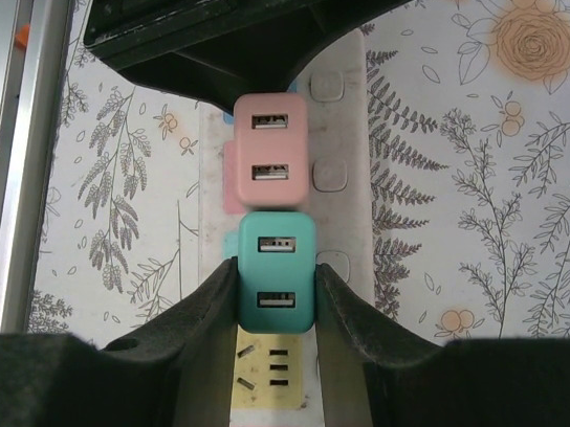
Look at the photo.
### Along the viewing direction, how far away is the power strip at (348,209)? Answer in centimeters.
About 18.3 centimeters

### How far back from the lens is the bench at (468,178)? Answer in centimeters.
About 21.3 centimeters

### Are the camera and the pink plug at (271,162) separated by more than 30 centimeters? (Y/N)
N

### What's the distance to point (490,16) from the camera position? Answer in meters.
About 0.223 meters

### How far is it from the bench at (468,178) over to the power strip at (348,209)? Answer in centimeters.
About 7.5 centimeters

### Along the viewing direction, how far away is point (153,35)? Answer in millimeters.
About 106 millimeters

